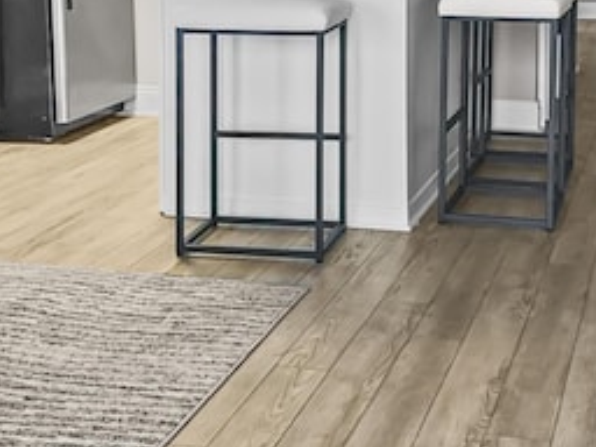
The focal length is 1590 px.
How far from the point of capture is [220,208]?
198 inches

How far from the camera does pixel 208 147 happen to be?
5002 millimetres

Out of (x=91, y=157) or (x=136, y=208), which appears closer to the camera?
(x=136, y=208)

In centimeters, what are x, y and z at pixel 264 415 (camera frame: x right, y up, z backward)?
(-7, -38, -320)

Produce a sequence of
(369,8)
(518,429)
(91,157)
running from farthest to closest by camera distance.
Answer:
(91,157) → (369,8) → (518,429)

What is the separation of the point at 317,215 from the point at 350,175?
0.53m

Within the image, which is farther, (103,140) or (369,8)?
(103,140)

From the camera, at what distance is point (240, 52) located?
490 centimetres

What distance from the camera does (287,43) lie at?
4.85m

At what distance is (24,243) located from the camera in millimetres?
4723

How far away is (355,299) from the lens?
4.13 m

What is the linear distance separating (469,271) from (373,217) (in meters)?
0.58

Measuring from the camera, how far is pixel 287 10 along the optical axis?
176 inches

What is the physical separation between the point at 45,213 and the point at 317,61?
122 centimetres

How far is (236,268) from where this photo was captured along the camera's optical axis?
4.42 meters

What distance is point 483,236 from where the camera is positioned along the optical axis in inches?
194

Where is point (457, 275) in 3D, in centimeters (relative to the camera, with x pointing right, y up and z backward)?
(43, -14, -441)

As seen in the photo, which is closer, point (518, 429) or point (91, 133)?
point (518, 429)

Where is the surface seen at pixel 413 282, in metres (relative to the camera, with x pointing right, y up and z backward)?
(0.30, -0.16, -4.31)

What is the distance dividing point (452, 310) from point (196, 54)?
4.57ft

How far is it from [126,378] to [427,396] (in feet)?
2.08

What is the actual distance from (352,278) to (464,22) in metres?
1.17

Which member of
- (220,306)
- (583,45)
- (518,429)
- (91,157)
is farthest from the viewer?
(583,45)
